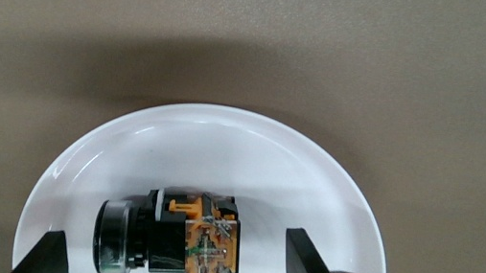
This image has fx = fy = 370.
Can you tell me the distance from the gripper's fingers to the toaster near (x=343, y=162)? I can't see the toaster here.
